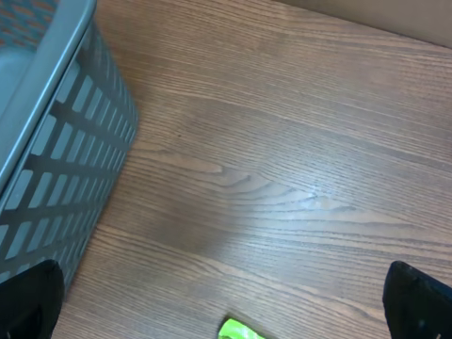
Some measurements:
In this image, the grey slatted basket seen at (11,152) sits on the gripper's left.
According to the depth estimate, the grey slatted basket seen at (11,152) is 148 millimeters from the camera.
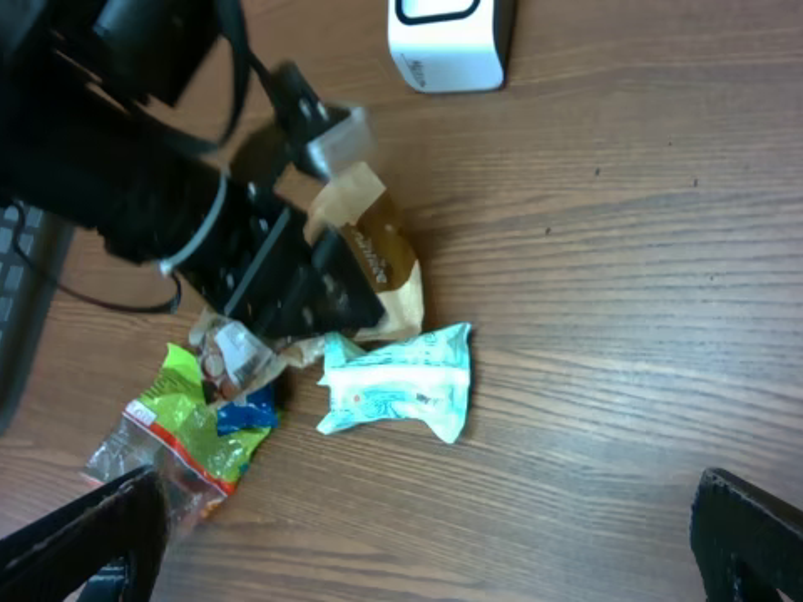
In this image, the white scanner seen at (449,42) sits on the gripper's right.
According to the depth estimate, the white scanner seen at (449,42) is 411 millimeters from the camera.
